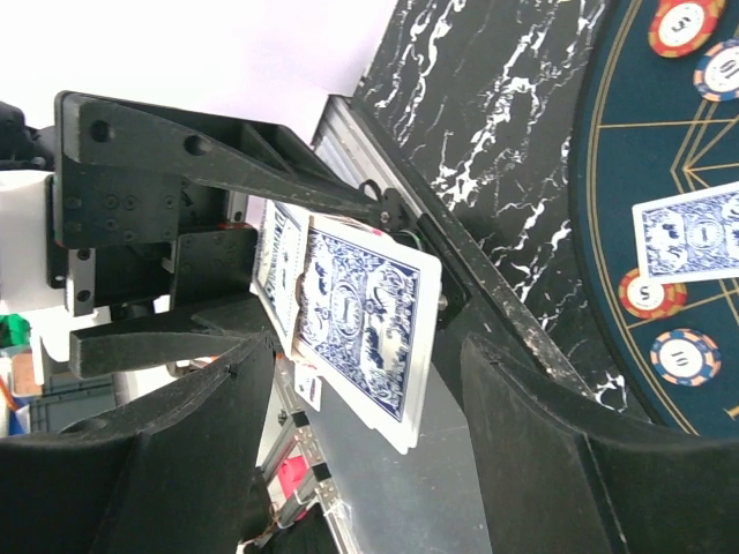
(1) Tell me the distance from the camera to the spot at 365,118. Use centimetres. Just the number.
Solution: 65.6
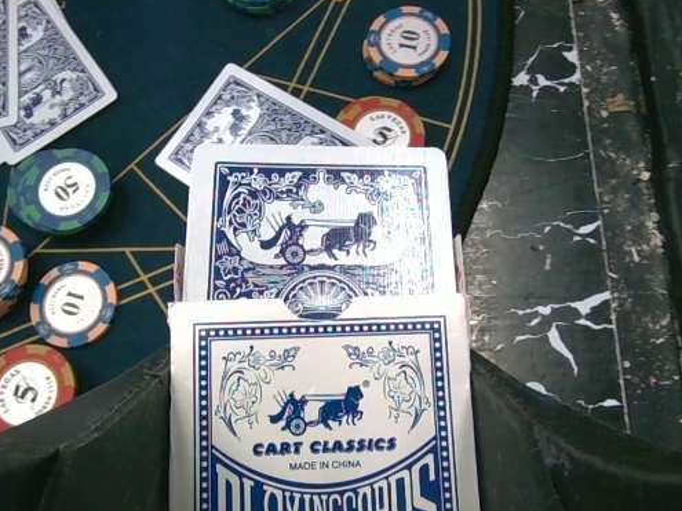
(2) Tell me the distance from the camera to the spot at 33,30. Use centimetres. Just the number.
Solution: 28.7
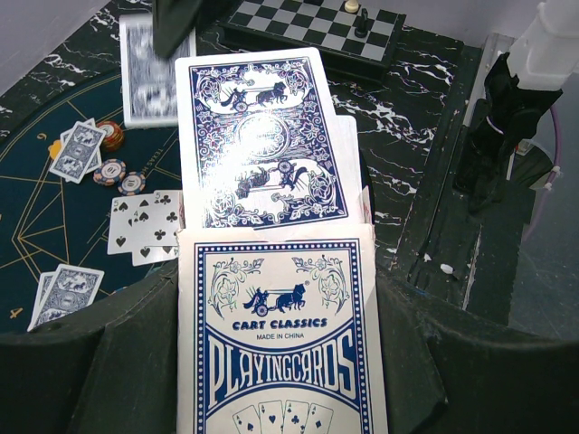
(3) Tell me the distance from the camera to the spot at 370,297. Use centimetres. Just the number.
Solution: 11.4
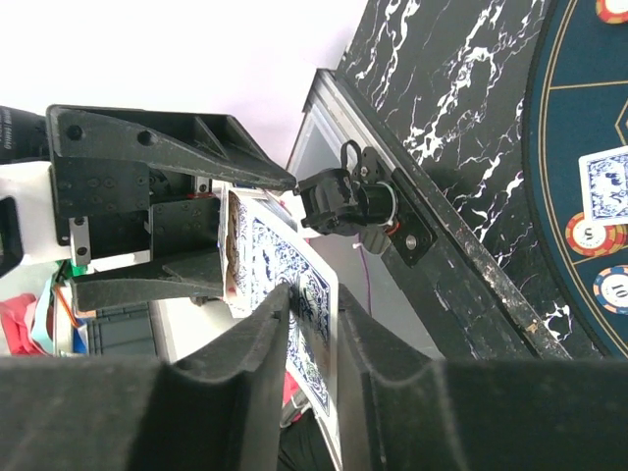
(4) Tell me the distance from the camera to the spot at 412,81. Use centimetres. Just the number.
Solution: 52.4
